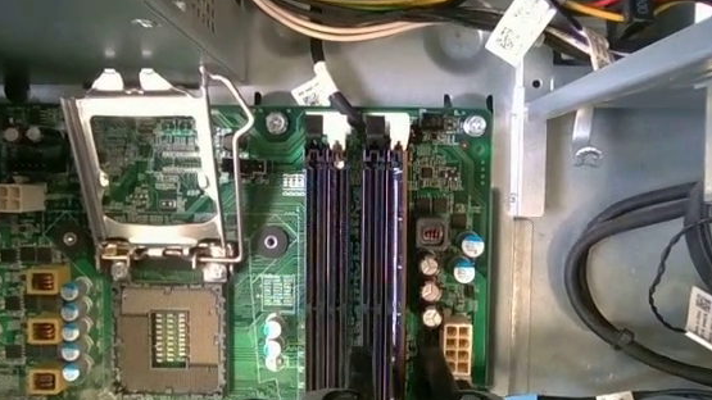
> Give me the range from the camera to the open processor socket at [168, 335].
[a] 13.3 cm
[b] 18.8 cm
[b] 18.8 cm
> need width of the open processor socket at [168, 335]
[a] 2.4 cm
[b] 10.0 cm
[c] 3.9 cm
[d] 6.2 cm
[c] 3.9 cm
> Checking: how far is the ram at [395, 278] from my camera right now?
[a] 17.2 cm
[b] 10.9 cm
[a] 17.2 cm
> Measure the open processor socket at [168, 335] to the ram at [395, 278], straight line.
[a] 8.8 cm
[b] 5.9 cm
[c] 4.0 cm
[a] 8.8 cm
